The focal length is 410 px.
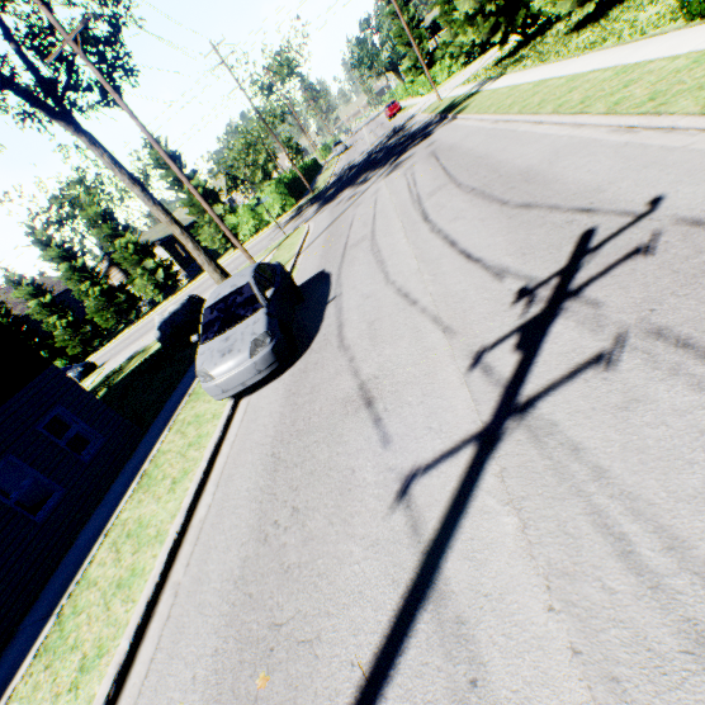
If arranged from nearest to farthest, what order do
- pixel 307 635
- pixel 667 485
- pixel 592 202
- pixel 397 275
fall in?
1. pixel 667 485
2. pixel 307 635
3. pixel 592 202
4. pixel 397 275

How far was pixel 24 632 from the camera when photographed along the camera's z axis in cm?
607

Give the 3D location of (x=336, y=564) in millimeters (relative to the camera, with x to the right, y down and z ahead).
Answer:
(-142, 1945, 3681)

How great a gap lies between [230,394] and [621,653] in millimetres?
7012

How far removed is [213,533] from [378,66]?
81.2 metres

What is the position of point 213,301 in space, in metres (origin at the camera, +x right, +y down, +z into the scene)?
(-3.11, -1.15, 9.26)

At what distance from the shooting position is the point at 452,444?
394 centimetres

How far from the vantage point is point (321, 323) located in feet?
29.3

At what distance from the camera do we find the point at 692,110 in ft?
19.6

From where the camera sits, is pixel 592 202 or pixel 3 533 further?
pixel 3 533

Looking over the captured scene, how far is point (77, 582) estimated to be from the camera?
6.25m

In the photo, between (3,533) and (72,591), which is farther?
(3,533)

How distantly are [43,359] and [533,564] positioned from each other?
14.4 meters

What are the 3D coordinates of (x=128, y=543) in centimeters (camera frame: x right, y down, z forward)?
(-339, 290, 623)

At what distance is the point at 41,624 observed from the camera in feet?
19.5

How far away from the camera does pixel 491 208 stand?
8.11m

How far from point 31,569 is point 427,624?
10.9 m

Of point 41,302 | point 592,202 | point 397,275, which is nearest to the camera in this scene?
point 592,202

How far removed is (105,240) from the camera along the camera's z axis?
3745cm

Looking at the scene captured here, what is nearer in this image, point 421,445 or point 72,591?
point 421,445

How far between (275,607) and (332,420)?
7.88ft

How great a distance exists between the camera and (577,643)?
222cm

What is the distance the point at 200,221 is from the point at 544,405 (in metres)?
37.8
